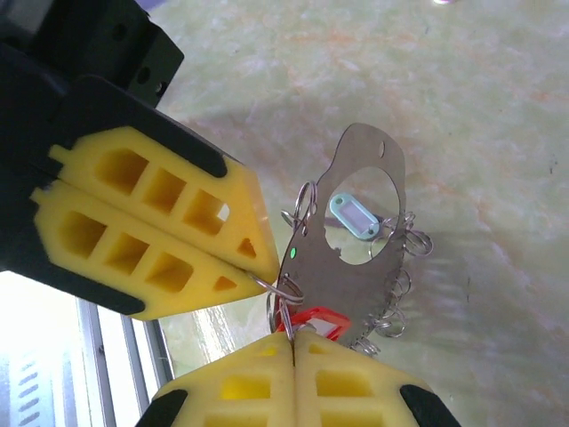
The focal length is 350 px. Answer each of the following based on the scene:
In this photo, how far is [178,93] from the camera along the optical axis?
1.345 ft

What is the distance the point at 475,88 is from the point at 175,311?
32.9 cm

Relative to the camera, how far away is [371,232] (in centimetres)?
27.3

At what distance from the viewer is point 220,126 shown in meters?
0.369

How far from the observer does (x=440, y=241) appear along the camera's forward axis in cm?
26.0

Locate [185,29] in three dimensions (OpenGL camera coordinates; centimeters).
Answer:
(-13.8, 25.0, -46.5)

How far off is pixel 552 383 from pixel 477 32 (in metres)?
0.314

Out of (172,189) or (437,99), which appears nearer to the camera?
(172,189)

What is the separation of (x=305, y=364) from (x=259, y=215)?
0.041m

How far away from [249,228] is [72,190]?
44 millimetres

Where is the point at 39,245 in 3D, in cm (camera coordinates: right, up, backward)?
(-5.9, -0.8, -8.2)

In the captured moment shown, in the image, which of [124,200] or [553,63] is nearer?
[124,200]

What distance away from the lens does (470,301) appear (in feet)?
0.778

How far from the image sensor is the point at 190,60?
43.3cm

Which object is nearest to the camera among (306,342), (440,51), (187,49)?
(306,342)

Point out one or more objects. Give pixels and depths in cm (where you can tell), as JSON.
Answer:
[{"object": "teal tag", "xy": [354, 217], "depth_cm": 28.0}, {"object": "flat metal plate", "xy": [356, 279]}]

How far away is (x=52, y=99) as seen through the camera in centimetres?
7.7

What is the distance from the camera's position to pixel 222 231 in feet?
0.302
